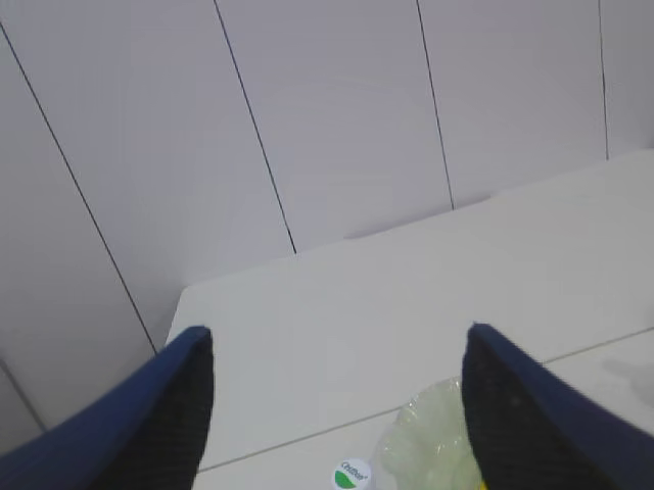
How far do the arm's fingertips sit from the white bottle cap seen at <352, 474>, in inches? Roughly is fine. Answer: 11
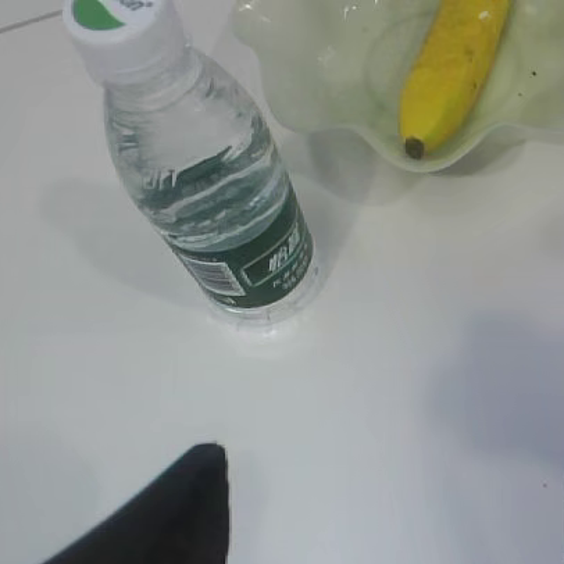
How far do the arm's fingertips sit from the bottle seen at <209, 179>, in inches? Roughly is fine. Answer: 6
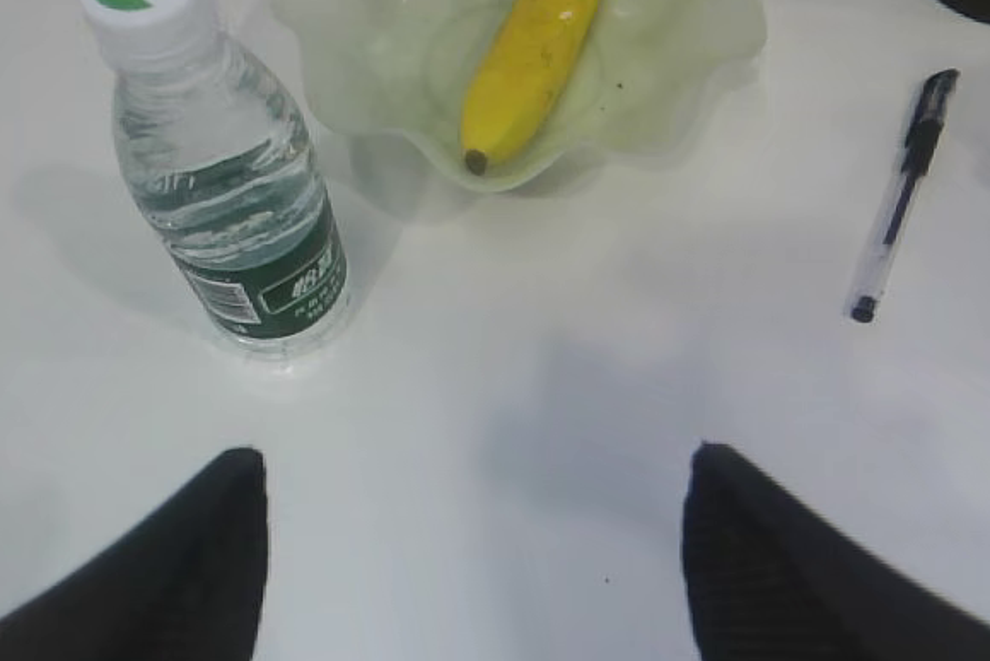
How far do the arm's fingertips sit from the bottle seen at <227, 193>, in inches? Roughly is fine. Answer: 6
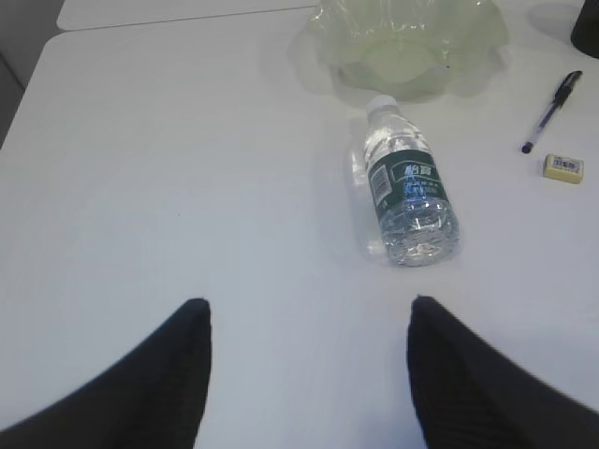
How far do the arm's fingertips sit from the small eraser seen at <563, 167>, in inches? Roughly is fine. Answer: 16
